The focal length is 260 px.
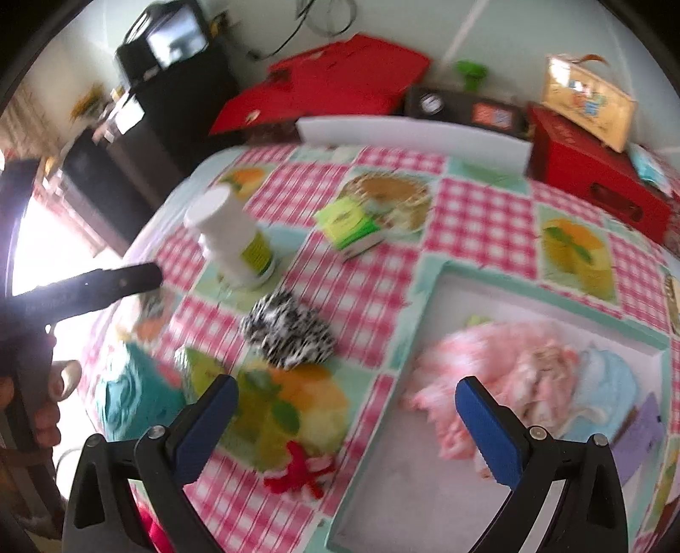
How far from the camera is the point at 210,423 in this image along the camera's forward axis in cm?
7.9

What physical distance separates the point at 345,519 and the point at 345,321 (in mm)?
160

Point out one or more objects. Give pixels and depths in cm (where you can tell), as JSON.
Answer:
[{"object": "green packet", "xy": [351, 226], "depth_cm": 24.0}, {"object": "green label", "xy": [257, 254], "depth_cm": 22.7}, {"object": "white board", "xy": [412, 136], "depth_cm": 33.6}, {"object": "shallow box", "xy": [429, 298], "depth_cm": 19.1}, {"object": "yellow carton", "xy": [589, 102]}]

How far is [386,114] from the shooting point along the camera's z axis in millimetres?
331

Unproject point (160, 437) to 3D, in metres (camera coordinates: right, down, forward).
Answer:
(-0.059, 0.044, 0.059)

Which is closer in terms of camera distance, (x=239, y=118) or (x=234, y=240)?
(x=234, y=240)

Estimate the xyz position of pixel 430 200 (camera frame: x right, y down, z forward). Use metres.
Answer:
(0.097, -0.112, 0.267)

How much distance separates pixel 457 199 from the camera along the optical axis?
0.260 meters

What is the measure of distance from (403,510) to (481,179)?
34.8cm

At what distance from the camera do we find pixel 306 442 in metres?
0.175

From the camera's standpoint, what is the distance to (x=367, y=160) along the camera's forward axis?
1.057ft

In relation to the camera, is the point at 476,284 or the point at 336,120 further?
the point at 336,120

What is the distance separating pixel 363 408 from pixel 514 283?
152 mm

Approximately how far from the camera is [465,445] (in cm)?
12.1

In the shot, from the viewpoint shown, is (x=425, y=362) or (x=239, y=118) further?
(x=239, y=118)

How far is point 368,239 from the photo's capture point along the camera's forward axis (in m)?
0.240

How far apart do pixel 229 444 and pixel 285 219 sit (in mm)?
251

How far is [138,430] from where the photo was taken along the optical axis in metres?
0.122
